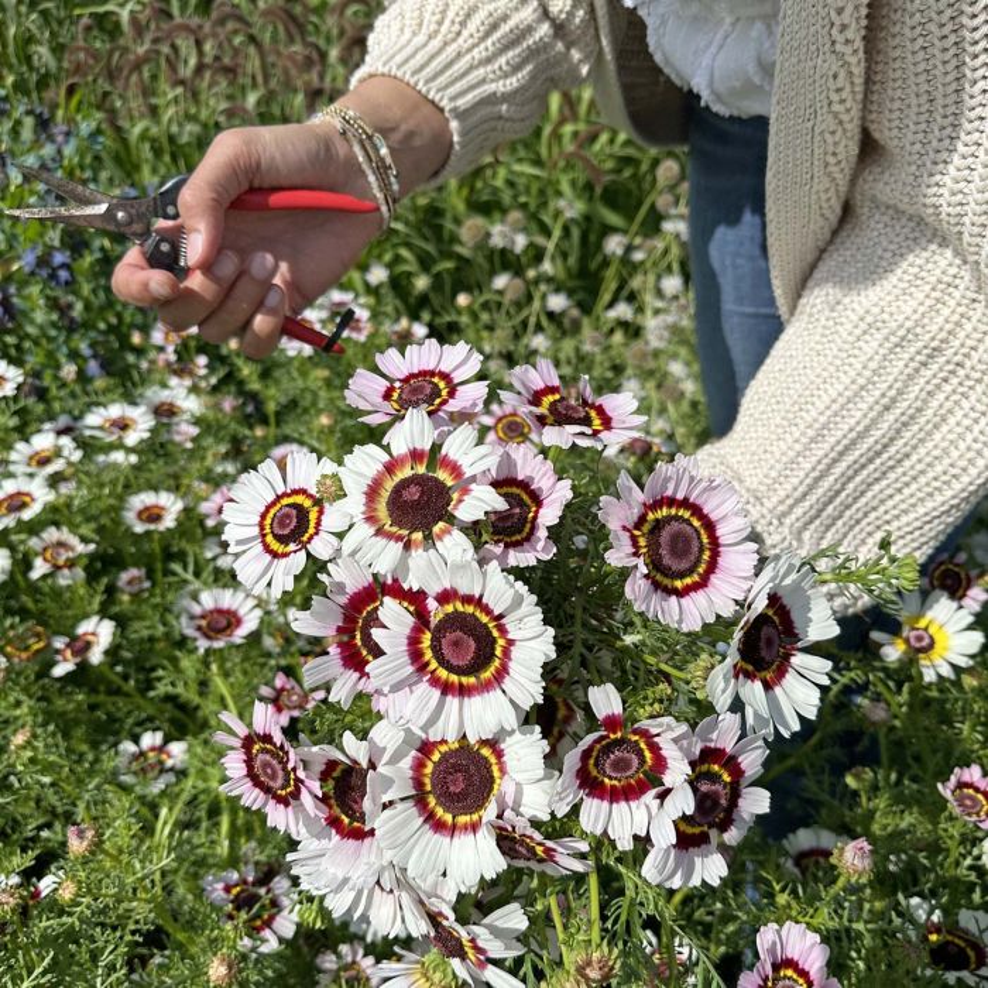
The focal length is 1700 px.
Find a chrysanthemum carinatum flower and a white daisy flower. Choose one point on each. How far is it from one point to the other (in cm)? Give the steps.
Chrysanthemum carinatum flower: at (776, 649), depth ≈ 60.4 cm
White daisy flower: at (462, 651), depth ≈ 58.1 cm
Offset across the image ≈ 11.2 cm
Depth offset = 60.4 - 58.1 = 2.3 cm
Straight-line distance = √(offset across the image² + depth offset²) = √(11.2² + 2.3²) = 11.4 cm
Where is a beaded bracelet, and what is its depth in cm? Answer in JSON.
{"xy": [367, 157], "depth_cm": 82.1}
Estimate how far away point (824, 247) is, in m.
0.75
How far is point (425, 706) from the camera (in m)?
0.58
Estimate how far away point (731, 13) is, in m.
0.78
